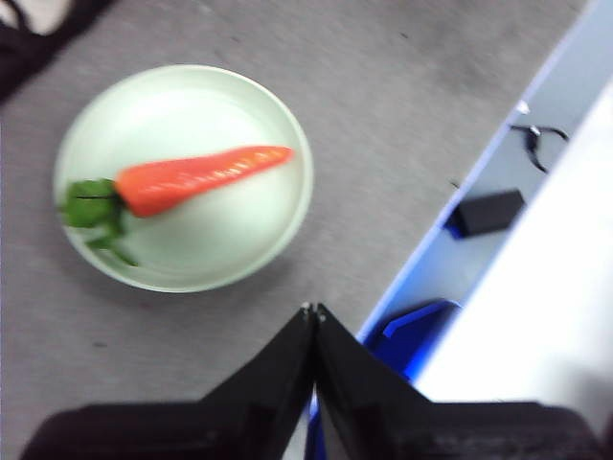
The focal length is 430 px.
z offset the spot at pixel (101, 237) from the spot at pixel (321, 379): 22.8 cm
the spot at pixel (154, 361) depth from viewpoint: 32.5 cm
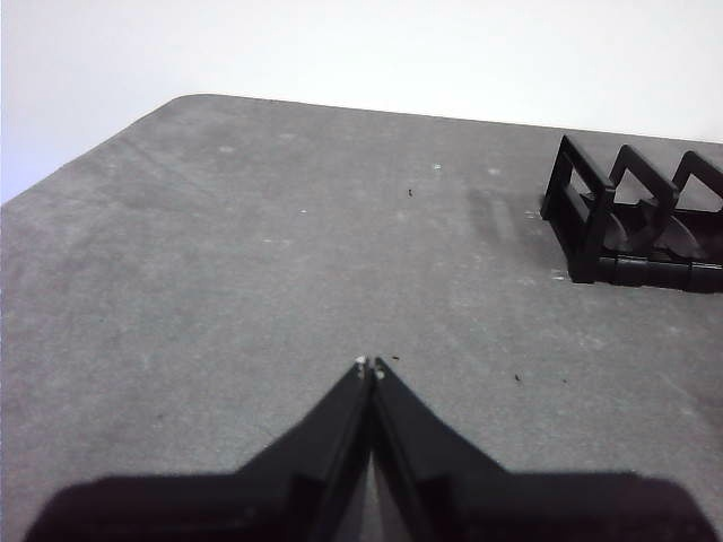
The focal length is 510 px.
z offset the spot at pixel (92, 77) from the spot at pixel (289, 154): 16.1 cm
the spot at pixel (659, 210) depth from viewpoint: 37.2 cm
